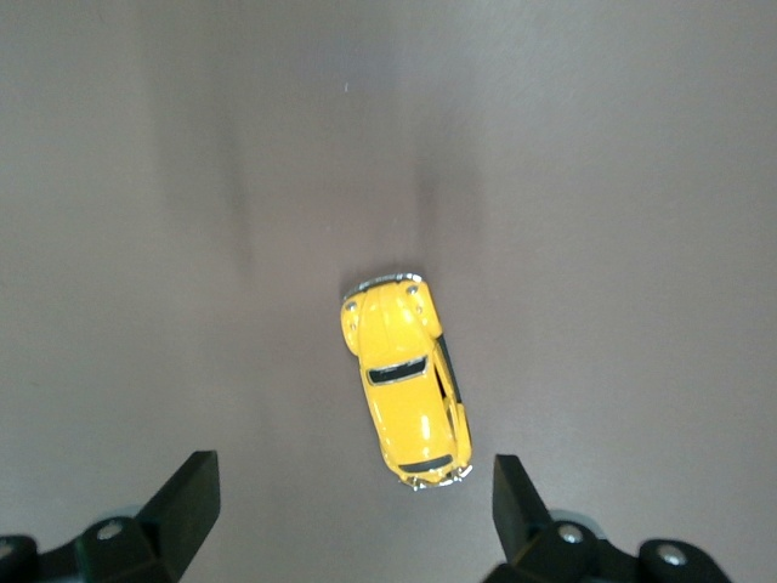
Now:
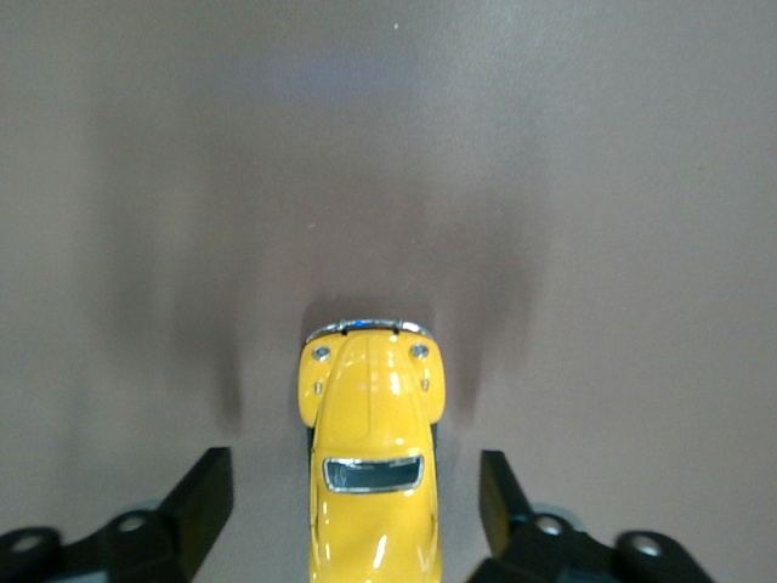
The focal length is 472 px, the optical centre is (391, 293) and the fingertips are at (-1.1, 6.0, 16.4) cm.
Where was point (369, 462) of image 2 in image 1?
[393, 366]
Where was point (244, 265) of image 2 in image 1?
[293, 263]
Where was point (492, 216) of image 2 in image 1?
[445, 188]
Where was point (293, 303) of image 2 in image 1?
[329, 279]
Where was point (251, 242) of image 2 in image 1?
[294, 247]
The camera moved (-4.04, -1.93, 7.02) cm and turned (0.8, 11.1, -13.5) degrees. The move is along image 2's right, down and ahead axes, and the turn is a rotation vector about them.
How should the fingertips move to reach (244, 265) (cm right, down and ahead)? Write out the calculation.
Match in image 1: (293, 263)
Lens distortion: small
Without the rotation = (293, 263) rotated by (-0.8, -11.1, 13.5) degrees = (203, 233)
Parallax in x = 203 − 244 = -41 px
Pixels from centre = 203 − 391 = -188 px
Depth = (focal length × move right − pixels from centre × move ahead) / parallax = (472 × (-4.04) − (-188) × 7.02) / (-41) = (-1906.88 − (-1319.76)) / (-41) = -587.12 / (-41) = 14.3 cm
Right of the camera = (x − centre x) × depth / focal length = (244 − 391) × 14.3 / 472 = -4.5 cm
Down from the camera = (y − centre y) × depth / focal length = (265 − 293) × 14.3 / 472 = -0.8 cm
From the fingertips = (right, down, depth) − fingertips = (-4.5, -0.8, 14.3) − (-1.1, 6.0, 16.4) = (-3.4, -6.8, -2.1) cm
Between the fingers? no
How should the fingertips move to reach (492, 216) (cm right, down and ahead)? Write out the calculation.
Match in image 1: (445, 188)
Lens distortion: small
Without the rotation = (445, 188) rotated by (-0.8, -11.1, 13.5) degrees = (376, 200)
Parallax in x = 376 − 492 = -116 px
Pixels from centre = 376 − 391 = -15 px
Depth = (focal length × move right − pixels from centre × move ahead) / parallax = (472 × (-4.04) − (-15) × 7.02) / (-116) = (-1906.88 − (-105.3)) / (-116) = -1801.58 / (-116) = 15.5 cm
Right of the camera = (x − centre x) × depth / focal length = (492 − 391) × 15.5 / 472 = 3.3 cm
Down from the camera = (y − centre y) × depth / focal length = (216 − 293) × 15.5 / 472 = -2.5 cm
From the fingertips = (right, down, depth) − fingertips = (3.3, -2.5, 15.5) − (-1.1, 6.0, 16.4) = (4.4, -8.5, -0.9) cm
Between the fingers? no
